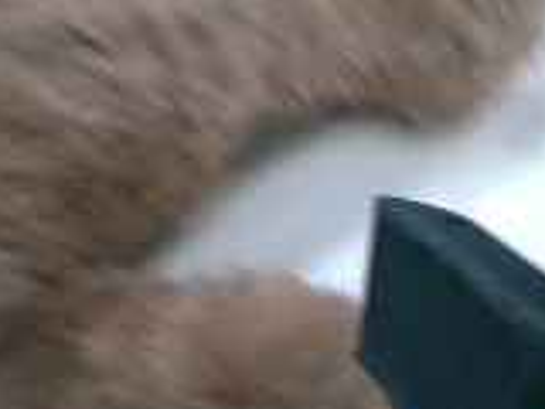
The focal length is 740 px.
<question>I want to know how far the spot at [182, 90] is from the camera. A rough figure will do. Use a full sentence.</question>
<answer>Measured from the camera, the spot at [182, 90] is 19 centimetres away.</answer>
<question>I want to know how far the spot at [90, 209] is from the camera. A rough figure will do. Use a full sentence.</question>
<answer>Measured from the camera, the spot at [90, 209] is 18 centimetres away.</answer>
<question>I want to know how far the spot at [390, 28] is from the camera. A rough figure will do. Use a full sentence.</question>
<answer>Measured from the camera, the spot at [390, 28] is 24 centimetres away.</answer>
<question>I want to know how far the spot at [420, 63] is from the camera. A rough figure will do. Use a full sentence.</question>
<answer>Measured from the camera, the spot at [420, 63] is 24 centimetres away.</answer>
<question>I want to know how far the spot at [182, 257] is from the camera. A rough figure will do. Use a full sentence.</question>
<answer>Measured from the camera, the spot at [182, 257] is 21 centimetres away.</answer>
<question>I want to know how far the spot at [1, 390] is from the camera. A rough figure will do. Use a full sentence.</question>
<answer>Measured from the camera, the spot at [1, 390] is 16 centimetres away.</answer>
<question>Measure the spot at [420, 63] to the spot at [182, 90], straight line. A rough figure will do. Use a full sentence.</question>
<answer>Measured in 3D, the distance from the spot at [420, 63] to the spot at [182, 90] is 8 centimetres.</answer>
